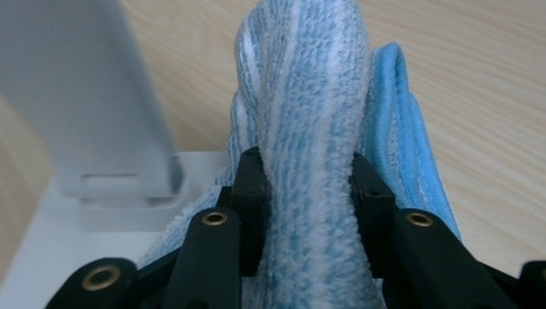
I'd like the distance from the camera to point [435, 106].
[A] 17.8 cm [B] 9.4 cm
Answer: A
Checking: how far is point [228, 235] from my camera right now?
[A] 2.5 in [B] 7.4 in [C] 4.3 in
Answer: A
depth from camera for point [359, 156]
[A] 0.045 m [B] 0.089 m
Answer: B
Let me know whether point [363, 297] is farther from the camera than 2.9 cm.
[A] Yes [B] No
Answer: A
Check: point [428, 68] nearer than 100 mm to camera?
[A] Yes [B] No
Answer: B
